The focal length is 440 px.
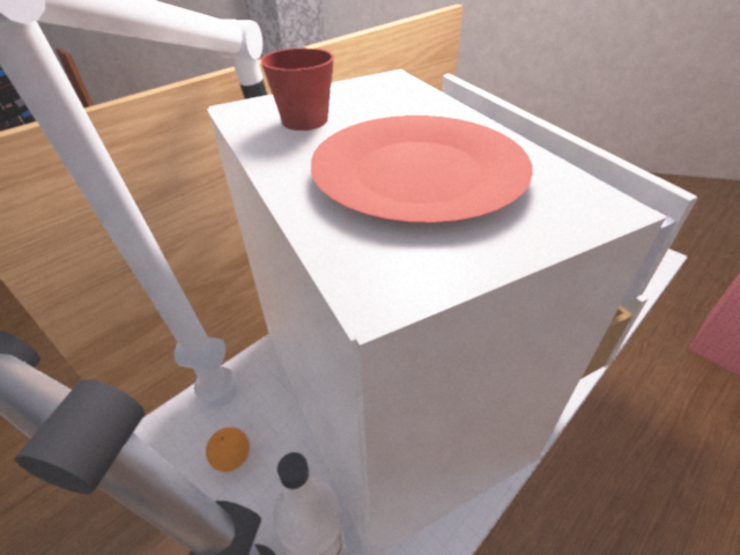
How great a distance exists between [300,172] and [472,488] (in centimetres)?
51.8

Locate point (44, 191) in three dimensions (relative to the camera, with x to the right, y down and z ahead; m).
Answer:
(-0.532, -0.141, 0.712)

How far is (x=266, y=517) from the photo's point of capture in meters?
0.676

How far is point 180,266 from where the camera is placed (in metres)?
0.964

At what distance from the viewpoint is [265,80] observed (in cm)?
89.7

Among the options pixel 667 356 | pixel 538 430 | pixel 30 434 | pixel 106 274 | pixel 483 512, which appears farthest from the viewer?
pixel 667 356

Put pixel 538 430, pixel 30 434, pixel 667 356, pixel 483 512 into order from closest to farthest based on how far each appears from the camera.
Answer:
pixel 30 434, pixel 538 430, pixel 483 512, pixel 667 356

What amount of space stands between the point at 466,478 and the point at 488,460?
1.54 inches

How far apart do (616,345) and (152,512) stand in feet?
1.996

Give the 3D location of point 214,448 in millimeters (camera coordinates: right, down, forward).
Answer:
(-249, 273, 697)

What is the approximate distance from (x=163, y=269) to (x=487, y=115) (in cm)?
53.1

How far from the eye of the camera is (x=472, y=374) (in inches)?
16.17

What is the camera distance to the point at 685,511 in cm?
146.6

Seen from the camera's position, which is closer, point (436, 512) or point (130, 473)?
point (130, 473)

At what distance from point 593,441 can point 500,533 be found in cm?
52.7

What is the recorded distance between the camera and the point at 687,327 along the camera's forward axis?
2.053 m

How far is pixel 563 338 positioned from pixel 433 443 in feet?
0.588

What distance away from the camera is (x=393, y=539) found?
621 mm

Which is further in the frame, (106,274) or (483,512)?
(106,274)

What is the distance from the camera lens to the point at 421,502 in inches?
22.72

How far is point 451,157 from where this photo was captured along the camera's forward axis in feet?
1.594

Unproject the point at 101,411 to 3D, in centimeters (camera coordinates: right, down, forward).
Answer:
(-21.3, 10.6, 34.5)
